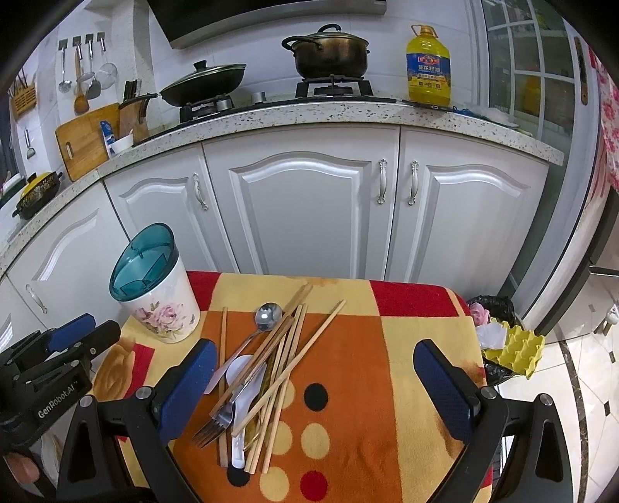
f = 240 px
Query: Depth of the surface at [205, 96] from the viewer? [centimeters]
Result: approx. 56.6 centimeters
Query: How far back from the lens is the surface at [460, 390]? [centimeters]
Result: approx. 6.6 centimeters
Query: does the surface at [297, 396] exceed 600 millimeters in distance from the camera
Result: nope
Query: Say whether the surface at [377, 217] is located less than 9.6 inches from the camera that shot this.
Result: nope
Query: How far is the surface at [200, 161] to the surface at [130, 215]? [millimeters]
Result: approx. 385 millimeters
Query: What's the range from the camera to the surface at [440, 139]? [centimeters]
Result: approx. 39.0 centimeters
